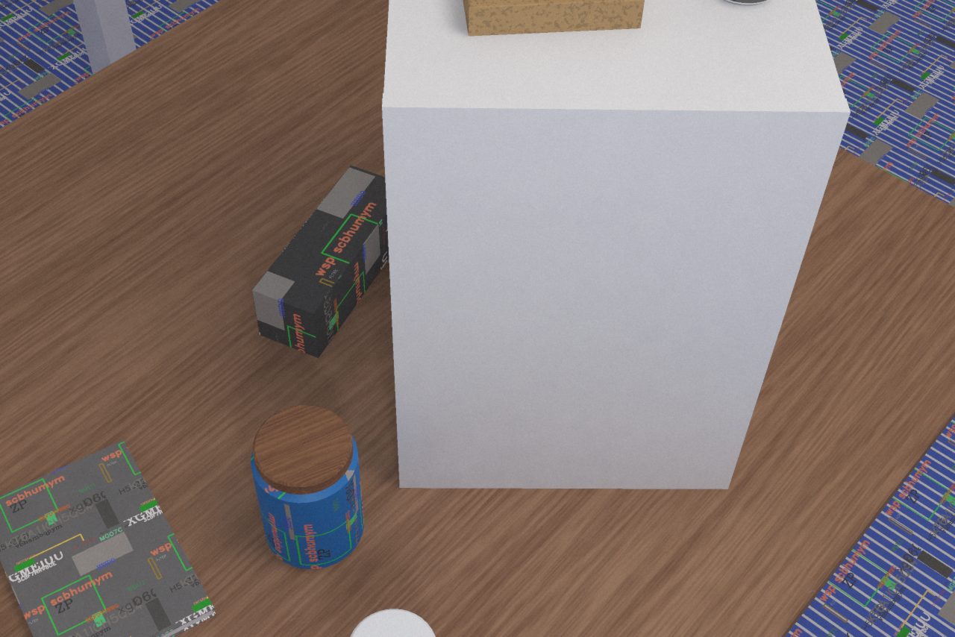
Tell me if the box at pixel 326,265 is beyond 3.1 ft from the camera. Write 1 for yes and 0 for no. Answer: 1
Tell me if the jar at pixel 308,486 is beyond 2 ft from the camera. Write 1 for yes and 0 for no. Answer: 1
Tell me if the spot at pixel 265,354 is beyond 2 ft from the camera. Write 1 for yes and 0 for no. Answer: 1
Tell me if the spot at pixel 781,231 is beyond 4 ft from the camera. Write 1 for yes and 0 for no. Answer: 0
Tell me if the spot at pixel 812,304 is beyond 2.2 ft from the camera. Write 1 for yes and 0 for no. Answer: 1
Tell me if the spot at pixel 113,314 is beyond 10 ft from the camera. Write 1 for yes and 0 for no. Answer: 0
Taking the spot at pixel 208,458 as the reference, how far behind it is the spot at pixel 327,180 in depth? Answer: ~0.8 ft
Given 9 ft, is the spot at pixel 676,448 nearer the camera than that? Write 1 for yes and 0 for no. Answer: 1
